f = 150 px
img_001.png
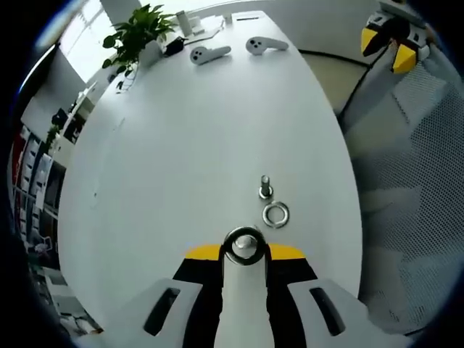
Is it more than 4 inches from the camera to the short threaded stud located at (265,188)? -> yes
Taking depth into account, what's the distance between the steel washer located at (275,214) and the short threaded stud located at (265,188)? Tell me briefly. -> Roughly 1.9 inches in a straight line.
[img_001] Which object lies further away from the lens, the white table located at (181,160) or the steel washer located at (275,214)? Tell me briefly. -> The white table sits farther back.
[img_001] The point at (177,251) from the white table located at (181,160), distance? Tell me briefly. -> Roughly 6.1 inches in a straight line.
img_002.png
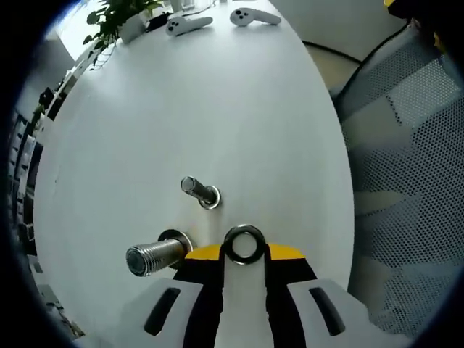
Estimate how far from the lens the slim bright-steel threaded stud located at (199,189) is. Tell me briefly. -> The depth is 3.4 inches.
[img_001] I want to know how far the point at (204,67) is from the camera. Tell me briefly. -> I'd estimate 14.8 inches.
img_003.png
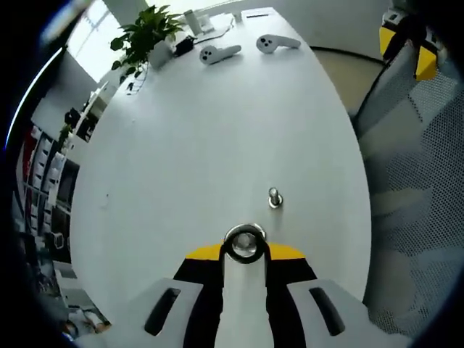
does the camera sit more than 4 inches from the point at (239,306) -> yes
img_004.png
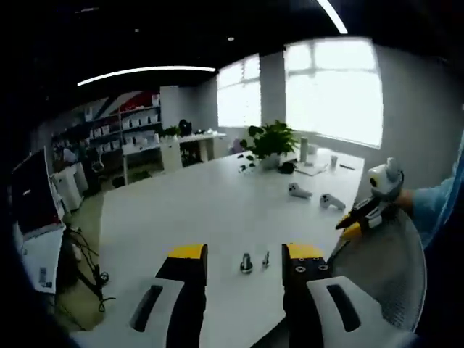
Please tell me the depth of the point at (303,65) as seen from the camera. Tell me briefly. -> 82.5 inches or so.
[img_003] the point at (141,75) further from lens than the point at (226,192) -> yes
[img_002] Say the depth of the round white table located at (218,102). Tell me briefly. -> Around 6.7 inches.
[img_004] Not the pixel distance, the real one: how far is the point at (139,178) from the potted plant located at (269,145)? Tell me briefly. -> That's roughly 124.0 inches.
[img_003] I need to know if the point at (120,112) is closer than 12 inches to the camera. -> no
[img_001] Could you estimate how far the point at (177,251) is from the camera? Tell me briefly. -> I'd estimate 7.9 inches.
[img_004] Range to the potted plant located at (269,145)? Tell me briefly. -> Roughly 42.5 inches from the viewpoint.
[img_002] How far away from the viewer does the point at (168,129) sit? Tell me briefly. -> The depth is 6.4 inches.
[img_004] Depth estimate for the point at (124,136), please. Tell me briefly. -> Its depth is about 153.6 inches.
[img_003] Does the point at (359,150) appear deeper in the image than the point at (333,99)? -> no
